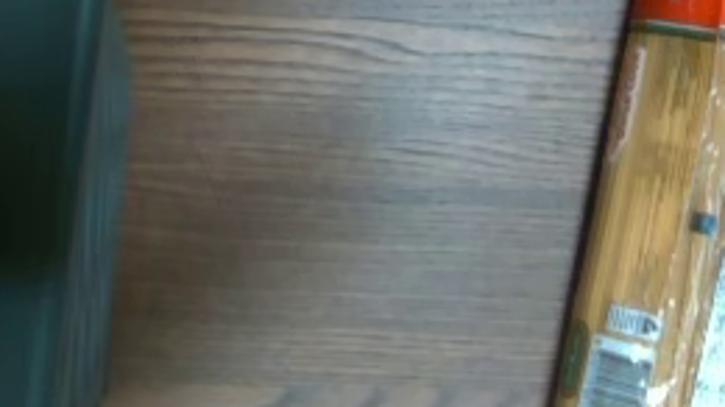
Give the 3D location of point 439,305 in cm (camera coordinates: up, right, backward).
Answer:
(-4.4, 3.4, -41.1)

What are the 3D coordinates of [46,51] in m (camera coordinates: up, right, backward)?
(0.022, -0.046, -0.130)

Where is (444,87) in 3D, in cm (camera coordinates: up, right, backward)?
(5.1, 3.6, -39.7)

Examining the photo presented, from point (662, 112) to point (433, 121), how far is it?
9.7 centimetres

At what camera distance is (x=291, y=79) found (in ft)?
1.288

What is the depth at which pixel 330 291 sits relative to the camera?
0.407m

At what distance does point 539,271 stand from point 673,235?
64 mm

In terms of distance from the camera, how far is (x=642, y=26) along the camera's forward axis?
37.6 cm

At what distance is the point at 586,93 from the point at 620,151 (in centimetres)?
3.4

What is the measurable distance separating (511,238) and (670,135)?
0.084 metres

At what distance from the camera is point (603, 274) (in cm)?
38.8

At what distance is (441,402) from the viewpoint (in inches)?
16.44

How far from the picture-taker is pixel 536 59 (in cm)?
39.8

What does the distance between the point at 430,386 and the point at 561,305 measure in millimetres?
69

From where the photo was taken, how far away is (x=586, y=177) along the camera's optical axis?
1.334 feet

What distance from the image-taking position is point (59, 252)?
0.450 ft

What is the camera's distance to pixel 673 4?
0.365 m

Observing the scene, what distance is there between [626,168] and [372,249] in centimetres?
11.5
